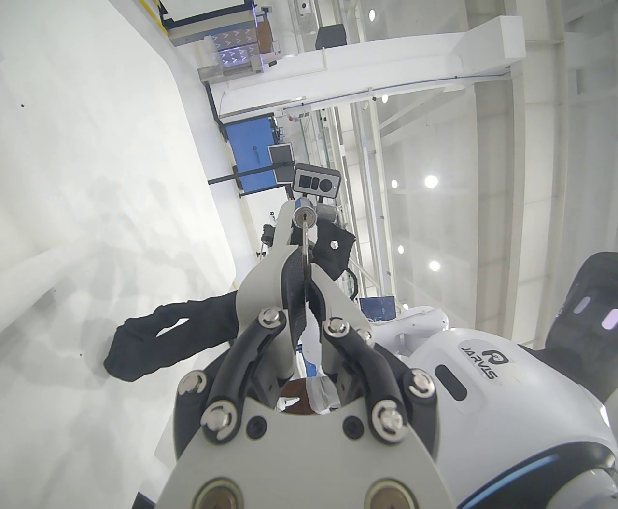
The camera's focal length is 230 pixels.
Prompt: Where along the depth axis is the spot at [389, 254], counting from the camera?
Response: 5.626m

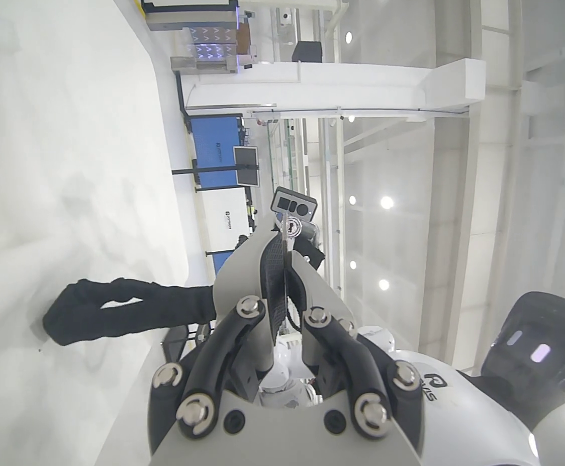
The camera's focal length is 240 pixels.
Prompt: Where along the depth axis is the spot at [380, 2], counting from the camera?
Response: 4.048m

